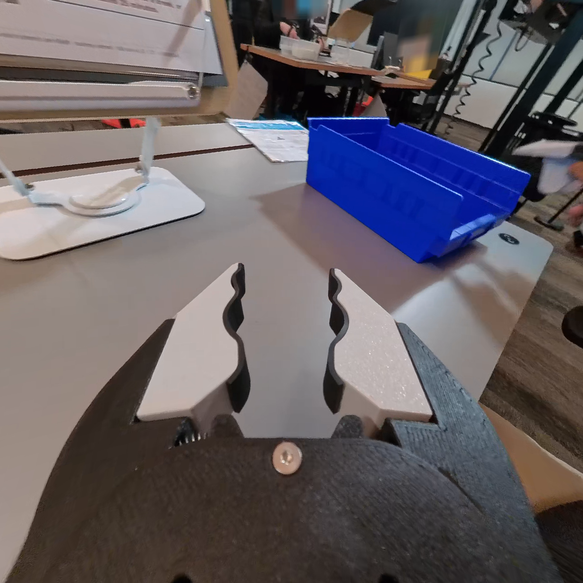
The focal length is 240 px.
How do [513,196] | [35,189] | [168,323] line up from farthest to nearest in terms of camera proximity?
[513,196]
[35,189]
[168,323]

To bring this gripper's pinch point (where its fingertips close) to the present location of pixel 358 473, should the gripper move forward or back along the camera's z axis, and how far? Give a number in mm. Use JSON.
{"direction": "back", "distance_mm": 105}

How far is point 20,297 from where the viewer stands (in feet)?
0.71

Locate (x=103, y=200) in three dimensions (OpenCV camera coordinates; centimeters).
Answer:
(-24.2, -11.7, 31.6)

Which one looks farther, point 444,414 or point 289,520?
point 444,414

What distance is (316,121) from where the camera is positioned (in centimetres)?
40.6

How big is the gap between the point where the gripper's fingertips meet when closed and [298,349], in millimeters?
99

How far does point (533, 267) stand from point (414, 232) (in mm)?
227

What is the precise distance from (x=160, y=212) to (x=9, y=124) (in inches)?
124.50

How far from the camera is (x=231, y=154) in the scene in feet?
1.69

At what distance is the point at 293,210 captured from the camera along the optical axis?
39.4 cm

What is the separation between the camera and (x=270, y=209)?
1.267ft

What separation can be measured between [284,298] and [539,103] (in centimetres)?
665.5

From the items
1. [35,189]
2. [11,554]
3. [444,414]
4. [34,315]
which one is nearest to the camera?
[444,414]

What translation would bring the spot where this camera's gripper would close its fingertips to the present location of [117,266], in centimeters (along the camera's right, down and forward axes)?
(-18.5, -1.2, 10.7)

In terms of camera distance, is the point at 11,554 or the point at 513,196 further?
the point at 513,196

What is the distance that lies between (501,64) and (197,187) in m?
7.20

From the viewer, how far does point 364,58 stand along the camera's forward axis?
2.75 meters

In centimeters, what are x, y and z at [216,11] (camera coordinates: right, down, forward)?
(-7.7, -28.8, 25.2)

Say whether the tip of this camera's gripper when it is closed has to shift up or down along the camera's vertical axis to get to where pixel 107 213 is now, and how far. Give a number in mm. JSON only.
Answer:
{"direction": "up", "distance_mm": 84}

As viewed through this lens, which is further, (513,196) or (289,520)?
(513,196)

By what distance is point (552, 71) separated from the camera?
106.3 cm

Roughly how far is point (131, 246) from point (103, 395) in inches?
10.56

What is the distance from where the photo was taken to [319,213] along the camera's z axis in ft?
1.31

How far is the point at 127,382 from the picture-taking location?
0.227ft

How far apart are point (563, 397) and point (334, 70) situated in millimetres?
2630

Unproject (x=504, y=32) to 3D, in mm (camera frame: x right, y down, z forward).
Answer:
(3851, -4692, 4428)
